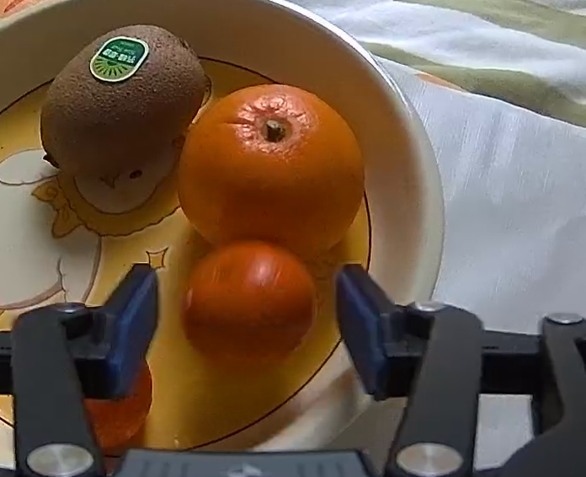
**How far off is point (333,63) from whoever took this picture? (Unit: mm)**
221

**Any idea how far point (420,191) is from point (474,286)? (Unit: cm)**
4.4

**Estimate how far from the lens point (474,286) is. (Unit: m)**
0.210

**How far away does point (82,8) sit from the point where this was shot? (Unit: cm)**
23.2

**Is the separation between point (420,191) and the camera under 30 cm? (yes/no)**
yes

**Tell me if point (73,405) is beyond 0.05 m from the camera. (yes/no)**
yes

